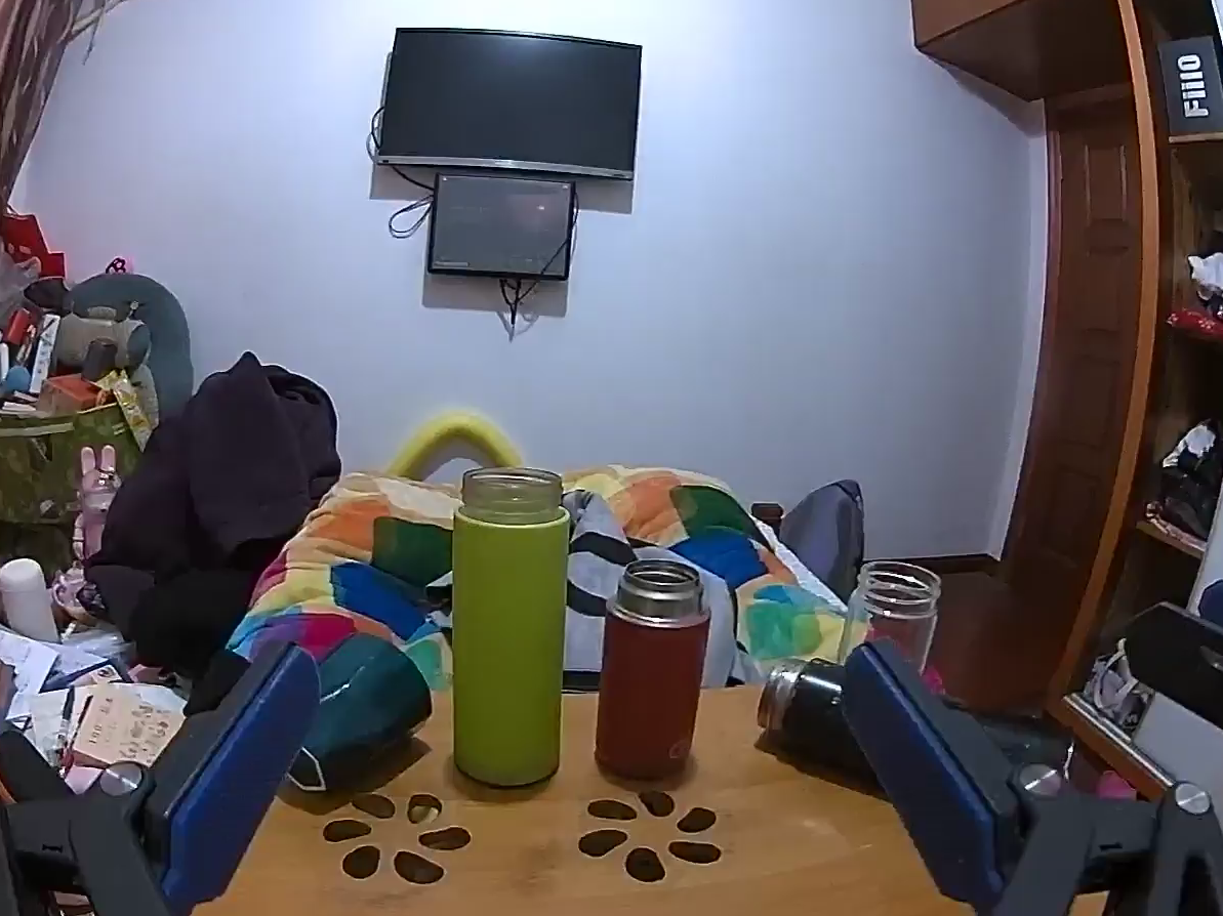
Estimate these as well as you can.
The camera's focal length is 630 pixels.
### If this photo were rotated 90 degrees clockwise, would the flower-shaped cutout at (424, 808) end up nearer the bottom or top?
Top

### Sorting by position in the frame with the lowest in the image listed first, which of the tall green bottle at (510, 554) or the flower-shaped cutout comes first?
The flower-shaped cutout

